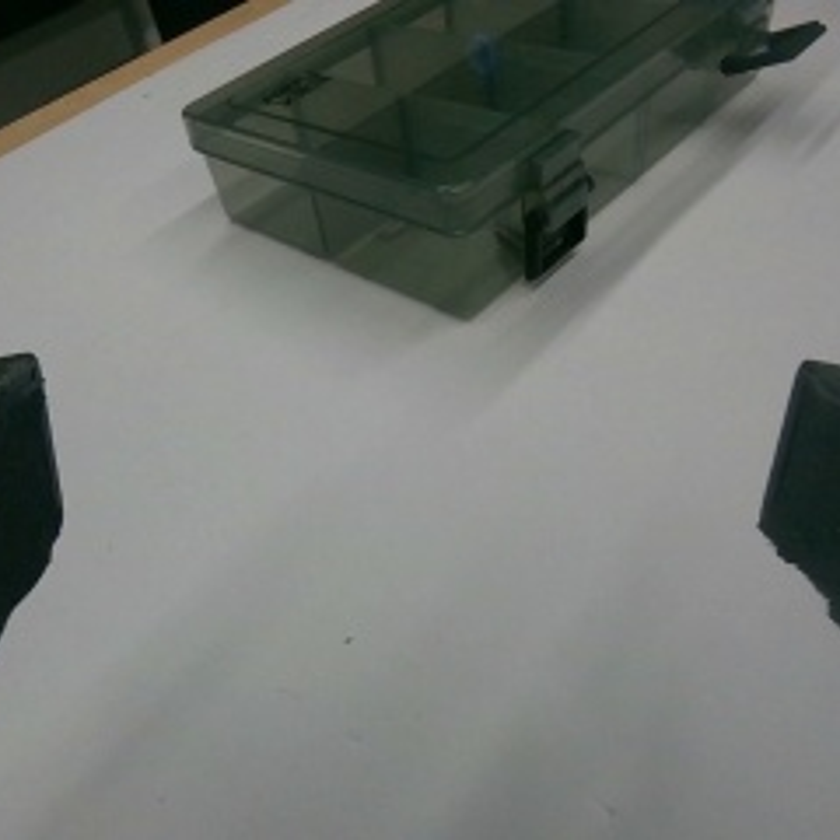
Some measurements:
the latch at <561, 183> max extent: 4.1 centimeters
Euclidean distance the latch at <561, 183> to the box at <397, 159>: 4.9 centimeters
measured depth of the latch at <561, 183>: 22.4 centimeters
